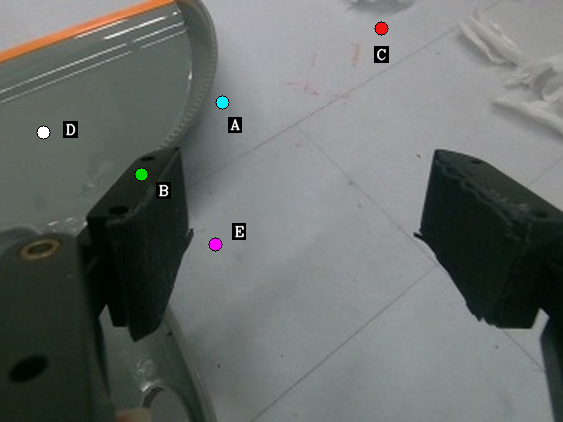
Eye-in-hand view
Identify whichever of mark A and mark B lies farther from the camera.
mark A
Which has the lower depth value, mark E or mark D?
mark E
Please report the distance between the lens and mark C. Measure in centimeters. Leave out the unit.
22
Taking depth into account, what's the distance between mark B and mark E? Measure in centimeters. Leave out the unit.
7
